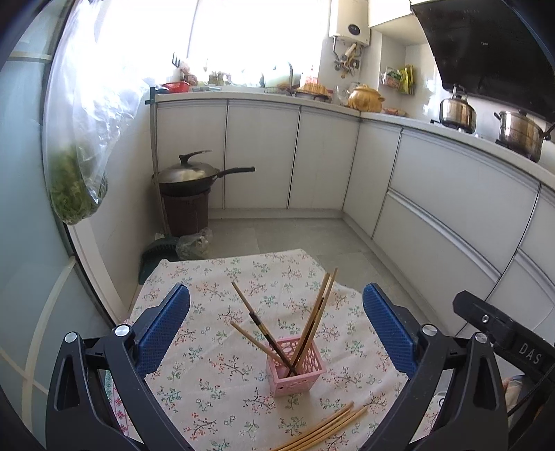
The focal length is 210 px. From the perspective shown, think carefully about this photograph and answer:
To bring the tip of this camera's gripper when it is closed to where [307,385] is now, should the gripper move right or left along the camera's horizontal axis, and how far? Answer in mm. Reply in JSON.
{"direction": "right", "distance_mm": 50}

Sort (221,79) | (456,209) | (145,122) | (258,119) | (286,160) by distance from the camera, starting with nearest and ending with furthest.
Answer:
(456,209)
(145,122)
(258,119)
(286,160)
(221,79)

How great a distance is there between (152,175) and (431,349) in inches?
48.09

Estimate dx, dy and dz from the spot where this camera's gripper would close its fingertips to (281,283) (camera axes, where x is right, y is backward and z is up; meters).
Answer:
(0.010, -0.417, -0.114)

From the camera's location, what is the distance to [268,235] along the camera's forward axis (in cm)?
126.8

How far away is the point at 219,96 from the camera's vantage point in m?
0.947

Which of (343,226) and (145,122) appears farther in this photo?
(343,226)

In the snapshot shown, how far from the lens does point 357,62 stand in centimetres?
137.4

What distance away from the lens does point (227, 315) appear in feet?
1.438

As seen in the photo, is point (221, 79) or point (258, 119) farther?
point (221, 79)

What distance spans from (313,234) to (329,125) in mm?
679

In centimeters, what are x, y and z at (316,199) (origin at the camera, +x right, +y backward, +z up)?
(25.5, -140.5, 18.2)

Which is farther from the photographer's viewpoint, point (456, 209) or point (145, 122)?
point (145, 122)

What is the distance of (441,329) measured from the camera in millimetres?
629

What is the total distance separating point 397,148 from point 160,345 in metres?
1.136

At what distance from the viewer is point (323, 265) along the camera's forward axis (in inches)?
41.88

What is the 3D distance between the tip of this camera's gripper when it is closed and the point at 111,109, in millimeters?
304

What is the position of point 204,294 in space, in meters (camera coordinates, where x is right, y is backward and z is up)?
(-0.178, -0.480, -0.164)

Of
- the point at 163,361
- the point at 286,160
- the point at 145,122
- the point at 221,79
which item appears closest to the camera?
the point at 163,361

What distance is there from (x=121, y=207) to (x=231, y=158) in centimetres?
66.7

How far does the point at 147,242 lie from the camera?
0.940 meters

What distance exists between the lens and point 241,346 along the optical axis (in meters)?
0.379

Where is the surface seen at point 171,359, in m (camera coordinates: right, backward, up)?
(-0.207, -0.321, -0.259)

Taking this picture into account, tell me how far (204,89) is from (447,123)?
160.8cm

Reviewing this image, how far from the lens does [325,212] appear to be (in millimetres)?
1474

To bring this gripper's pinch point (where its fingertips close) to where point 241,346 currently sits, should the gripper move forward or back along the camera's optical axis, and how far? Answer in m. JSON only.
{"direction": "forward", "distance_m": 0.250}

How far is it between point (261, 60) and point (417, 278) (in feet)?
6.065
